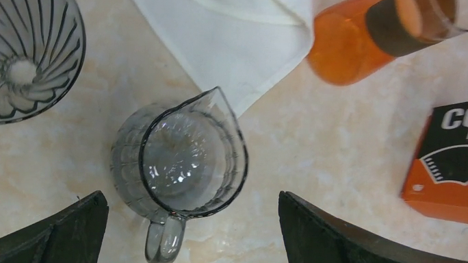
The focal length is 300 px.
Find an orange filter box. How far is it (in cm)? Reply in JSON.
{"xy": [440, 186], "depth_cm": 32.9}
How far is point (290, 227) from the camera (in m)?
0.13
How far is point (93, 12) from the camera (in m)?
0.27
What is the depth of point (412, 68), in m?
0.38
